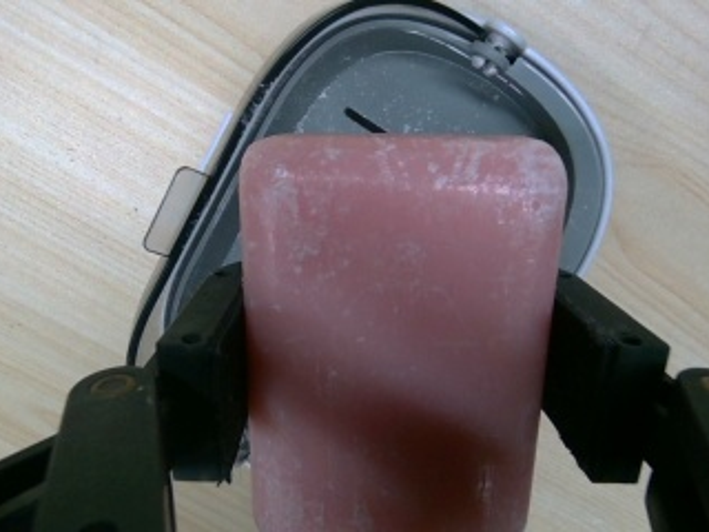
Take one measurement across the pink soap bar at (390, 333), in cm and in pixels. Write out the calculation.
Real span ≈ 4.8 cm
Edge pixels: (249, 333), (548, 333)
Span in the image = 548 - 249 = 299 px
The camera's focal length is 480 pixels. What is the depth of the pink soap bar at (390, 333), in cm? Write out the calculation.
Distance from the camera = focal length · real span / span in the image = 480 · 4.8 / 299 = 7.7 cm
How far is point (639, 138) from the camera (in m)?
0.15
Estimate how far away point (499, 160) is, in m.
0.07
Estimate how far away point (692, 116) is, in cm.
15.1
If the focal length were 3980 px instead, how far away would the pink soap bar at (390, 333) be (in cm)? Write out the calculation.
Distance from the camera = focal length · real span / span in the image = 3980 · 4.8 / 299 = 63.9 cm
